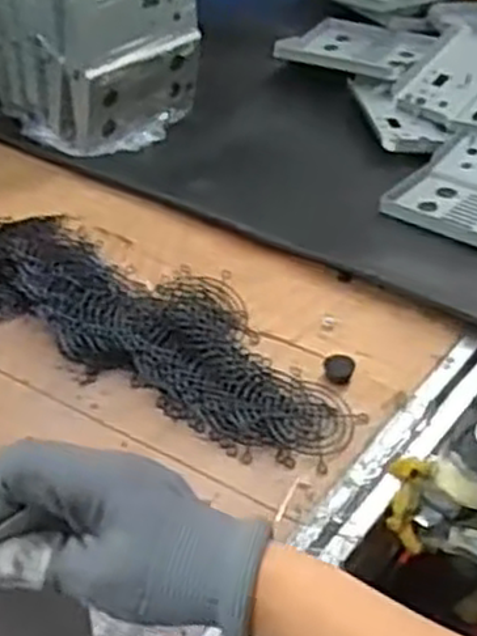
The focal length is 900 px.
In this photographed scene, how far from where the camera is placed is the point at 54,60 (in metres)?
0.917

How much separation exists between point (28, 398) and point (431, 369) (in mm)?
308

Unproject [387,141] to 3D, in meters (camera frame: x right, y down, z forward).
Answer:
(0.153, -0.178, 0.939)

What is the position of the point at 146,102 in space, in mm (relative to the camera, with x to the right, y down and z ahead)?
(-96, -223, 972)

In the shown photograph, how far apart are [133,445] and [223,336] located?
0.117m

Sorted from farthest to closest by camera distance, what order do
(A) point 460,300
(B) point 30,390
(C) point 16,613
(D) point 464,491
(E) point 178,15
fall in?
(E) point 178,15 > (A) point 460,300 > (B) point 30,390 > (D) point 464,491 > (C) point 16,613

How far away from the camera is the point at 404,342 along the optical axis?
2.366ft

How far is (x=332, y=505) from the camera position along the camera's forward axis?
591mm

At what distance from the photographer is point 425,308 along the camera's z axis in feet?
2.481

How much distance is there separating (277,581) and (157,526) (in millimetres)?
52

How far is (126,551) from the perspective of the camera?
0.347m

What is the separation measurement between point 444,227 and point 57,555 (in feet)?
1.878

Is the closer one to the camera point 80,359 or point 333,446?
point 333,446

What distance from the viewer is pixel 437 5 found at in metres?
1.174

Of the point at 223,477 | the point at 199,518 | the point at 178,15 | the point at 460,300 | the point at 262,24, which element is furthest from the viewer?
the point at 262,24

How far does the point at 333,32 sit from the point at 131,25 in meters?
0.336

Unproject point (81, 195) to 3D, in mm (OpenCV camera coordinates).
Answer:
(-151, -116, 897)

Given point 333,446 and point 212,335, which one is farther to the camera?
point 212,335

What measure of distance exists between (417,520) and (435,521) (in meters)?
0.012

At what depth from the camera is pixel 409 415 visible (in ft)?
2.145

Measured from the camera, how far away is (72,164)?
3.131ft

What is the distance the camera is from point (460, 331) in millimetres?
725

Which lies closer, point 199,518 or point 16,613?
point 199,518
